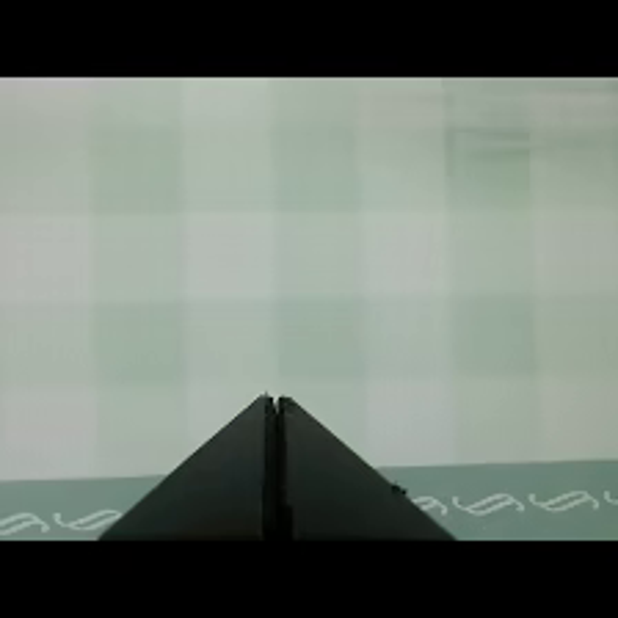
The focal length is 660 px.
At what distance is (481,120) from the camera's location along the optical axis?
11.66 inches

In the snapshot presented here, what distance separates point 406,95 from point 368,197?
0.161 feet

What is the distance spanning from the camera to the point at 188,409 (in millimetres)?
287

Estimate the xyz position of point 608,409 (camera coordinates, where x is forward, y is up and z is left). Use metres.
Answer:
(0.298, -0.041, -0.144)

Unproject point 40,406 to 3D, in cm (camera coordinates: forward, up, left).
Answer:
(28.3, -3.7, 10.6)

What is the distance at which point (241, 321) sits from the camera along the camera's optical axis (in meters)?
0.29

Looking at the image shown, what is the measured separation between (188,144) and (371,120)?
81mm

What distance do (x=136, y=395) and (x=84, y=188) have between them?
92 mm

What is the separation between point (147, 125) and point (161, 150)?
0.01 meters

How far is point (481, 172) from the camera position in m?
0.30

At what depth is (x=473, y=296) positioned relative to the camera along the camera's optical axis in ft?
0.97

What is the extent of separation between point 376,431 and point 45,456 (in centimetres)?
14.3

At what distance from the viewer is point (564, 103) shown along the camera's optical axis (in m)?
0.30

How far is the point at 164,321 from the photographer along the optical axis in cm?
28.6

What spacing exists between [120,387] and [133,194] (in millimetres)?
84

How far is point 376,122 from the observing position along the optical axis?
293 mm

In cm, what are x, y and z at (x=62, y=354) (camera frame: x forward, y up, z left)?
(28.4, -1.5, 9.7)

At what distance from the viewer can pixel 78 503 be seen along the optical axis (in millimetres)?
284
